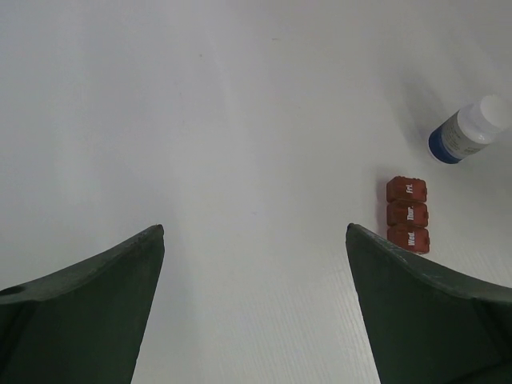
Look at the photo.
Question: To tow the dark red pill box @ <402, 188> closer to the centre of the photo, which side of it should the rope be tied to, left or right?
Answer: left

Question: In an unaltered print of this photo, which half, right or left, should you tell a friend to check for the dark red pill box @ <402, 188>?
Answer: right

